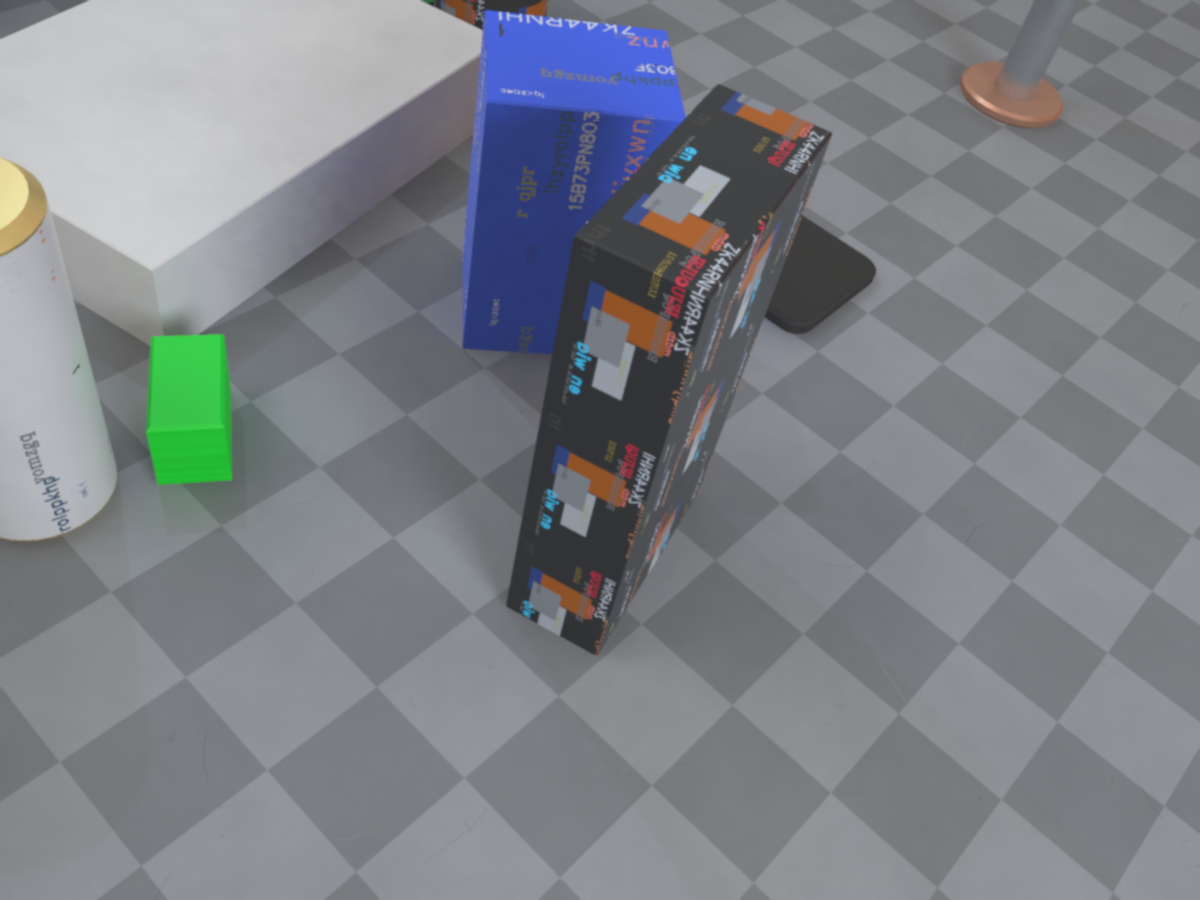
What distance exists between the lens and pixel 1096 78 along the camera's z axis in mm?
763

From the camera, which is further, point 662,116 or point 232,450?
point 232,450

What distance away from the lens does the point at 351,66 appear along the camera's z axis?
1.769 feet

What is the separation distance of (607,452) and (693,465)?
3.14 inches

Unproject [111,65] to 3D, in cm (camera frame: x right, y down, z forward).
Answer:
(-22.3, -17.6, 50.8)

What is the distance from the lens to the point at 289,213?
19.24 inches

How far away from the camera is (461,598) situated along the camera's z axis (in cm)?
41.2

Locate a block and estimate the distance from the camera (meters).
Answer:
[189, 409], 0.406 meters

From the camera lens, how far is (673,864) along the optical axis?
0.360m

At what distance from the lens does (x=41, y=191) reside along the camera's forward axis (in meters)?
0.325

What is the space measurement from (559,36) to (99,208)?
0.196 meters

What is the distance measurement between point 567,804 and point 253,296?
267 mm

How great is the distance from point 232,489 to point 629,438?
0.605 ft

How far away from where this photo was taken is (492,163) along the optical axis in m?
0.421

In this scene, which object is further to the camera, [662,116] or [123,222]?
[123,222]

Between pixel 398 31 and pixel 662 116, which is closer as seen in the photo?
pixel 662 116

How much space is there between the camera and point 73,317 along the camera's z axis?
352 millimetres

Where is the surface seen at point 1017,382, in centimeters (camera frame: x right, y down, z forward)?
(20.4, -3.3, 54.3)
